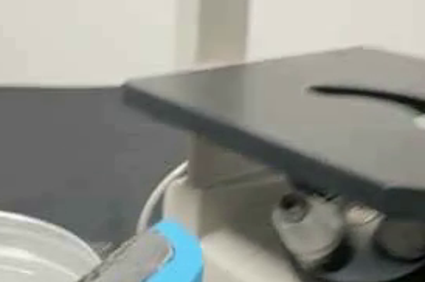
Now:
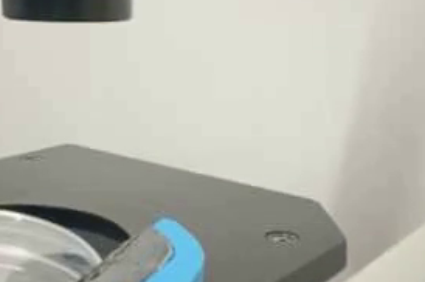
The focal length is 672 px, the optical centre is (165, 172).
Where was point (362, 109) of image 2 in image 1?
out of view
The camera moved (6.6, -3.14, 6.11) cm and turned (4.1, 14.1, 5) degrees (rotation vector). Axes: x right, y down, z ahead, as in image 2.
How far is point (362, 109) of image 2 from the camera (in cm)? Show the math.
Match in image 1: out of view, so can't triangulate
Estimated depth: about 39.5 cm
